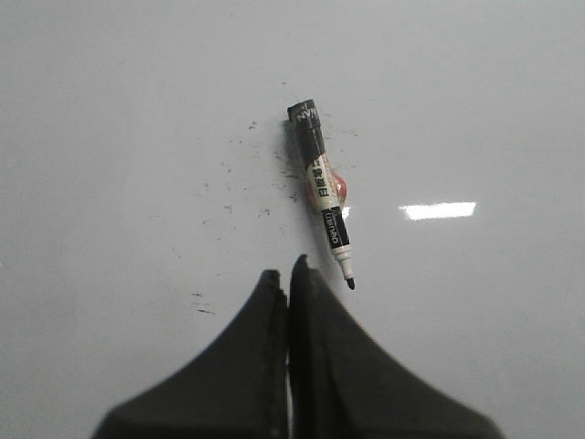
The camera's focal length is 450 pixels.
sensor-to-whiteboard at pixel (111, 110) distance: 353 millimeters
the whiteboard at pixel (111, 110)–the spot at pixel (65, 181) distance: 65 millimeters
camera depth of the spot at pixel (175, 117): 352 millimeters
distance camera to the spot at pixel (78, 37): 359 millimeters
depth reading for the spot at pixel (421, 288): 340 millimeters
viewer distance to the spot at pixel (50, 146): 350 millimeters
sensor-to-spot at pixel (558, 181) distance: 346 millimeters
depth of the spot at pixel (271, 184): 347 millimeters
